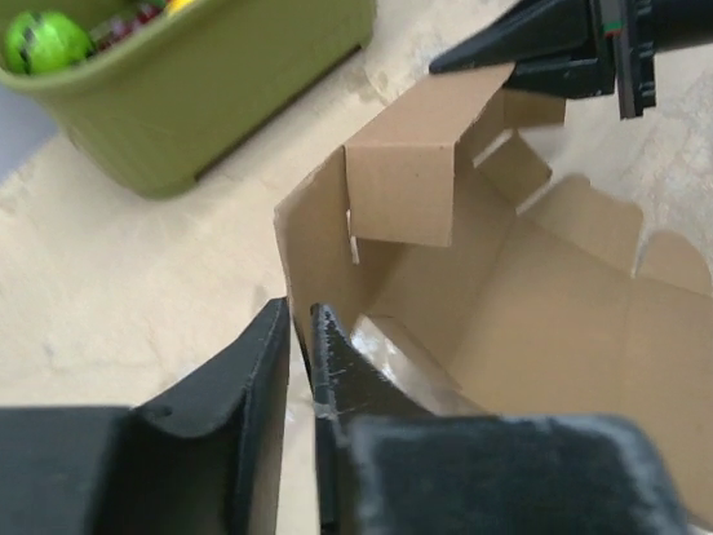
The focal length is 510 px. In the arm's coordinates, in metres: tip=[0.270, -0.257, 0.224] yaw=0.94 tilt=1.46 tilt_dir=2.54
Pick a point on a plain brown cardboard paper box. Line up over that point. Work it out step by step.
Plain brown cardboard paper box: at (522, 303)
Where the gripper would land: (390, 457)
Offset right in the picture ≈ 0.099 m
Offset up in the picture ≈ 0.091 m
Picture right, in the arm's axes = (cos(yaw), sin(yaw)) = (cos(0.94), sin(0.94)) = (0.590, 0.808)
Picture up, in the arm's axes = (-sin(yaw), cos(yaw)) = (-0.808, 0.590)
Move = offset right * picture right + offset up * picture up = 0.099 * (0.590, 0.808) + 0.091 * (-0.808, 0.590) = (-0.015, 0.134) m
Target = tip + move = (0.270, -0.257) + (-0.015, 0.134) = (0.255, -0.123) m
Length of the move = sqrt((-0.015)^2 + 0.134^2) = 0.135 m
Lined up before the move (within 0.02 m)? 0.135 >= 0.02, so no
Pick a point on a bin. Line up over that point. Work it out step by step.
Bin: at (167, 101)
Where the gripper would land: (390, 457)
Offset right in the picture ≈ -0.148 m
Offset up in the picture ≈ 0.251 m
Picture right, in the arm's axes = (cos(yaw), sin(yaw)) = (cos(0.94), sin(0.94)) = (0.590, 0.808)
Picture up, in the arm's axes = (-sin(yaw), cos(yaw)) = (-0.808, 0.590)
Move = offset right * picture right + offset up * picture up = -0.148 * (0.590, 0.808) + 0.251 * (-0.808, 0.590) = (-0.290, 0.029) m
Target = tip + move = (0.270, -0.257) + (-0.290, 0.029) = (-0.020, -0.228) m
Length of the move = sqrt((-0.290)^2 + 0.029^2) = 0.291 m
Lined up before the move (within 0.02 m)? 0.291 >= 0.02, so no
